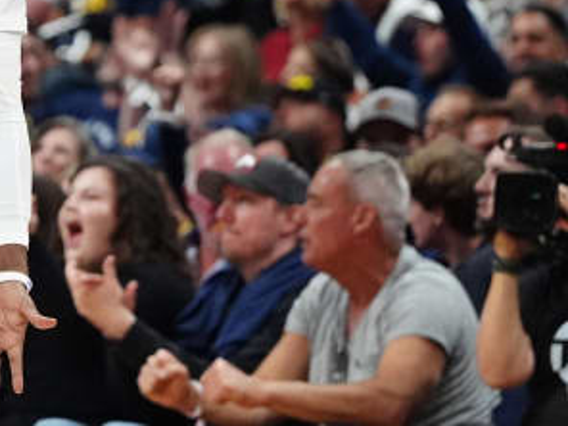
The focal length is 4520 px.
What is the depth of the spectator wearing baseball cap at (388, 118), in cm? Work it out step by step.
Edge pixels: (346, 122), (421, 122)
Physical span ≈ 30.9 cm
Span in the image = 421 - 346 = 75 px
Depth = focal length × physical span / span in the image = 4520 × 30.9 / 75 = 1862.2 cm
